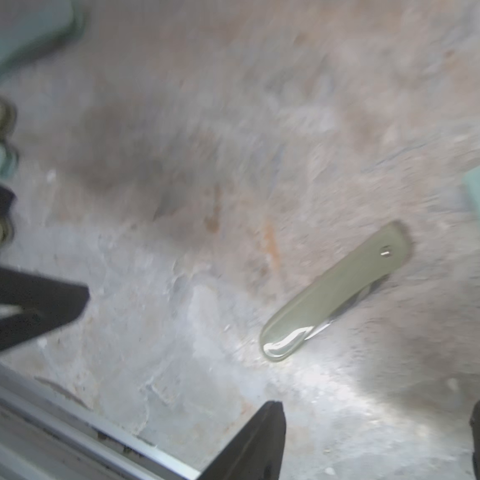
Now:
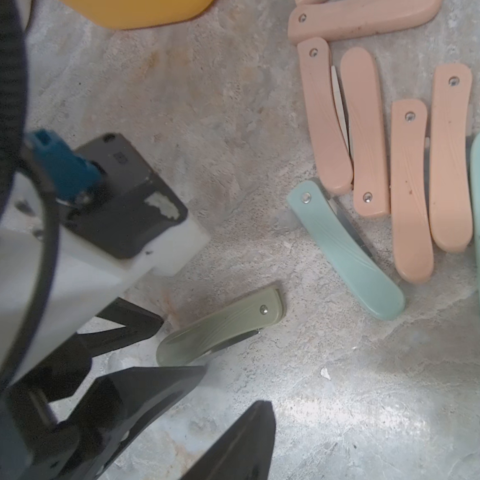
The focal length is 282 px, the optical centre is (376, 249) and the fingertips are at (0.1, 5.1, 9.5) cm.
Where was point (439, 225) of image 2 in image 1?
out of view
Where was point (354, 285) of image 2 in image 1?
out of view
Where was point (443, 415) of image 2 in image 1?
out of view
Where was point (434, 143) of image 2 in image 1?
out of view
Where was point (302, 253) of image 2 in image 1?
[460, 242]
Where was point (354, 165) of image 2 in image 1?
out of view
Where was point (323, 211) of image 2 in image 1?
out of view
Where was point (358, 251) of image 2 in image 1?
out of view
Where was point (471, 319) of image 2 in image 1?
out of view
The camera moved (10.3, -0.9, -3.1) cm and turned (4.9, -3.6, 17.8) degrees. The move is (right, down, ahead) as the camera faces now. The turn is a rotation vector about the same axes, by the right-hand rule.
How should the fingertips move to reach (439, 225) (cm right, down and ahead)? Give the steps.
Match in image 1: out of view, so can't triangulate
Estimated depth ≈ 15.4 cm
Right of the camera = (x - centre x) · depth / focal length = (439 - 376) · 15.4 / 282 = 3.4 cm
Down from the camera = (y - centre y) · depth / focal length = (225 - 249) · 15.4 / 282 = -1.3 cm
From the fingertips = (right, down, depth) - fingertips = (3.4, -1.3, 15.4) - (0.1, 5.1, 9.5) = (3.3, -6.4, 5.9) cm
Between the fingers? no
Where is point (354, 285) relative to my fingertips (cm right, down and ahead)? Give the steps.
Match in image 1: out of view, so can't triangulate
Estimated depth ≈ 16.3 cm
Right of the camera ≈ -1.3 cm
Down from the camera ≈ 1.9 cm
From the fingertips = (right, down, depth) - fingertips = (-1.3, 1.9, 16.3) - (0.1, 5.1, 9.5) = (-1.4, -3.2, 6.8) cm
Between the fingers? no
